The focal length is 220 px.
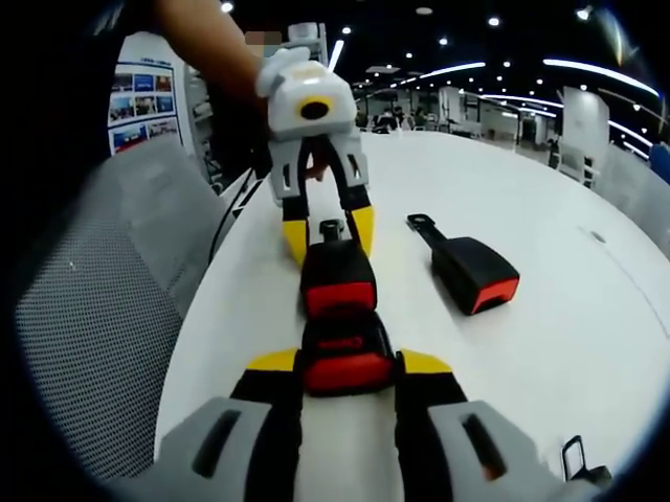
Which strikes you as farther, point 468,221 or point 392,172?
point 392,172

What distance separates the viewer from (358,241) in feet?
0.660

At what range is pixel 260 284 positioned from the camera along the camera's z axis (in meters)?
0.188

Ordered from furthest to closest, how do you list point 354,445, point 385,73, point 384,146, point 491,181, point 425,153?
1. point 385,73
2. point 384,146
3. point 425,153
4. point 491,181
5. point 354,445

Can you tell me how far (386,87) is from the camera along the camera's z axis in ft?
15.292

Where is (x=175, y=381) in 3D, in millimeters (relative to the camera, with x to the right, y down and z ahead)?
(-121, 90, 106)

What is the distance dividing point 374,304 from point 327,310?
0.031 metres

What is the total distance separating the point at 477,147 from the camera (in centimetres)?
80.3

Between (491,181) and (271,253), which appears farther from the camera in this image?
(491,181)

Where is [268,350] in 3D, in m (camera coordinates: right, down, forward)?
(-0.049, 0.063, 0.132)

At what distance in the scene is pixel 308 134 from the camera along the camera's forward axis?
0.582 feet

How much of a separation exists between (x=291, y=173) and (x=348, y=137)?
64 millimetres

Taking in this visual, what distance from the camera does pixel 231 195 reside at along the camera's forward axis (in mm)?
632

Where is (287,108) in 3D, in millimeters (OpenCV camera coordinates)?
(-42, -115, 139)

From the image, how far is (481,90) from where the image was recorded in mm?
3651

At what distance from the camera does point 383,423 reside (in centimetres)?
8.9

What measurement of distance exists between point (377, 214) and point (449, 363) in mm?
204

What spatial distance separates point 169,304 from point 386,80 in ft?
21.957

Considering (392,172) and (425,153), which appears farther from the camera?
(425,153)

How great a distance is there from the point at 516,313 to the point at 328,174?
1.436 ft

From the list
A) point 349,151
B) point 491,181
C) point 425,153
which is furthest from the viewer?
point 425,153

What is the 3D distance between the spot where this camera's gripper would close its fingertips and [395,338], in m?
0.032

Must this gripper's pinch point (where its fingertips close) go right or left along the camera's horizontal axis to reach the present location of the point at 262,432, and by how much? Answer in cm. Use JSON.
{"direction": "left", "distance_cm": 2.7}

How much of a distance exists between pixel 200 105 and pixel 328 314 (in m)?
2.563

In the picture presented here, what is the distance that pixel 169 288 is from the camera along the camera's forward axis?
0.177 m

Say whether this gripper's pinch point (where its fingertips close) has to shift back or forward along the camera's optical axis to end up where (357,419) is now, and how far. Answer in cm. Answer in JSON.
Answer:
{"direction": "back", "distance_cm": 3.3}

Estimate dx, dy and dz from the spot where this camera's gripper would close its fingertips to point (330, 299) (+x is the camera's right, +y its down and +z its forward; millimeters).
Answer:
(-11, -35, 9)
